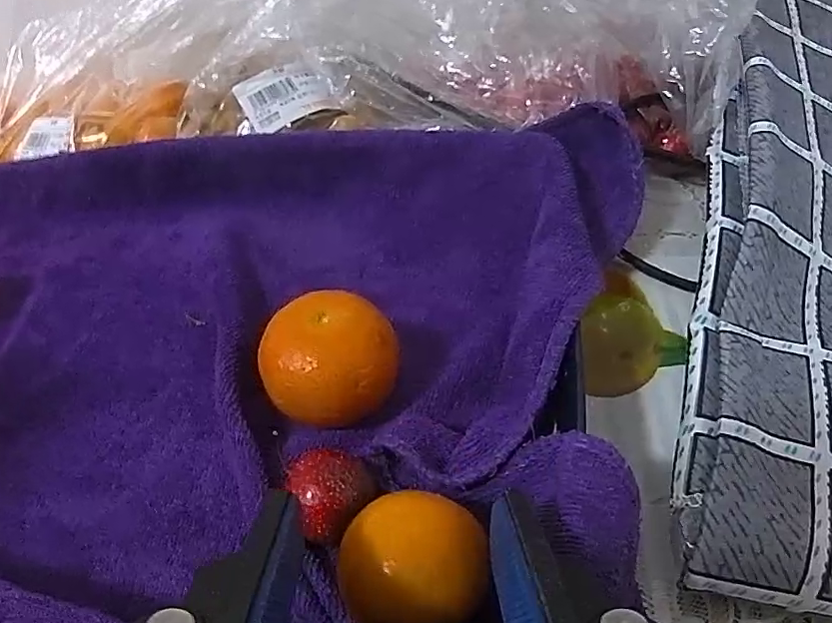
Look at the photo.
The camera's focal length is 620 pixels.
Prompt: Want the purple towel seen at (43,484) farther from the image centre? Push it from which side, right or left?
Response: Right.

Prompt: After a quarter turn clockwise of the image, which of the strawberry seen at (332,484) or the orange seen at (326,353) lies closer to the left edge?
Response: The strawberry.

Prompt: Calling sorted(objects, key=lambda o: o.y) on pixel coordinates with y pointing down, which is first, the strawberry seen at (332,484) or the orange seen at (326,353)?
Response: The orange.

